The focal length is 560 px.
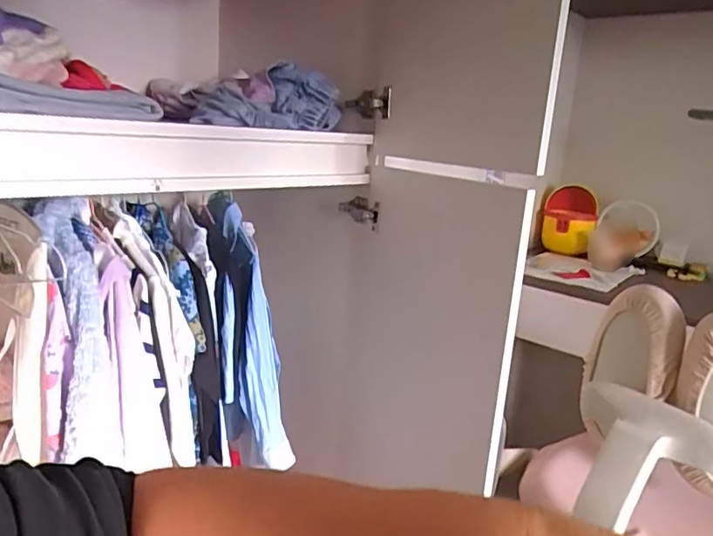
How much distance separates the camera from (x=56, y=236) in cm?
93.6

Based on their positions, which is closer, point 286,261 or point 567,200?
point 286,261

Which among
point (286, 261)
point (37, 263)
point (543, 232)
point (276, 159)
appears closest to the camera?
point (37, 263)

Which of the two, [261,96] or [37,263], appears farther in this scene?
[261,96]

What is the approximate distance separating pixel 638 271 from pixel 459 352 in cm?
57.1

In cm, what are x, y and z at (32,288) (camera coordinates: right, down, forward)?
(-51.4, 3.3, 89.5)

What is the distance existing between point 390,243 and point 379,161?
0.199 m

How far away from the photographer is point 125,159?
32.24 inches

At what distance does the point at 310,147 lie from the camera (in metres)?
1.063

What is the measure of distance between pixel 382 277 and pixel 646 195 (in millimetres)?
963

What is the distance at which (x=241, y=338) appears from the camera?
3.837 ft

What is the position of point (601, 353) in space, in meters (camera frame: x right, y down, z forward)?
(0.482, 0.167, 1.108)

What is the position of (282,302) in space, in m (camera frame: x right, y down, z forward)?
(-0.198, 0.093, 1.516)

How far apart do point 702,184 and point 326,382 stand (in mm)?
1274

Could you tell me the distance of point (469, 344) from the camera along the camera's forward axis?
147.9cm

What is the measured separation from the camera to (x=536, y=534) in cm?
18.4

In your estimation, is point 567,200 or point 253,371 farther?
point 567,200

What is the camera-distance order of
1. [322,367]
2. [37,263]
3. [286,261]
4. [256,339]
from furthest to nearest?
[322,367]
[286,261]
[256,339]
[37,263]

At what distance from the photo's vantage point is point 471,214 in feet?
3.759

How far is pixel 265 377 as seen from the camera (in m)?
1.153

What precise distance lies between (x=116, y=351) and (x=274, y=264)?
0.538 meters

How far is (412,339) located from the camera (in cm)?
150.8

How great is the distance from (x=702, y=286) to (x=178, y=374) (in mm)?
1401
